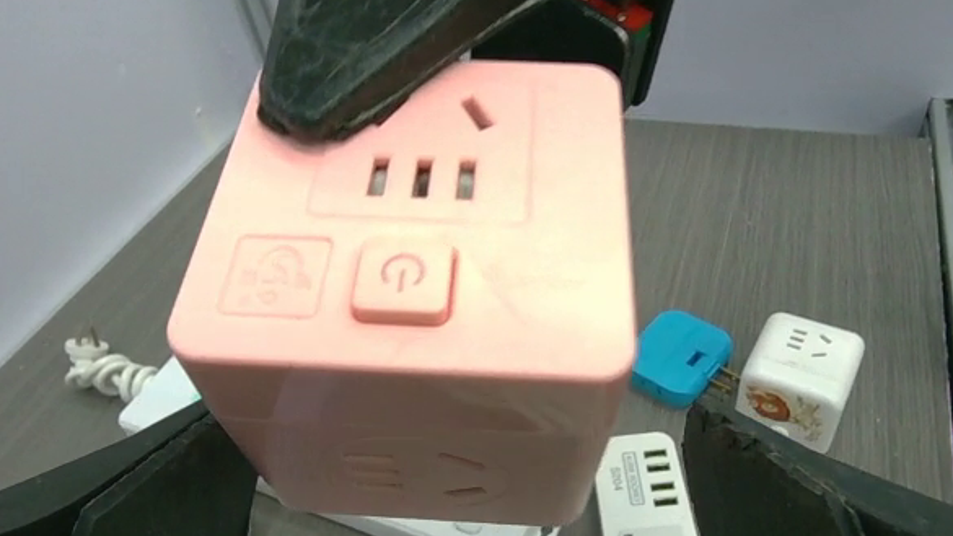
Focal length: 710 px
- If the picture were mirrored vertically, on which side of the white square adapter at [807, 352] would the pink cube socket show up, right or left? Format: JSON
- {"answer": "left"}
- In 'the pink cube socket is ___ the camera than the white square adapter', which phrase, closer to or farther from, would make the sentence right? Format: JSON
- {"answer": "closer to"}
- Reading across the image the way English is read, which one comes earlier, the white square adapter or the pink cube socket? Format: JSON
- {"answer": "the pink cube socket"}
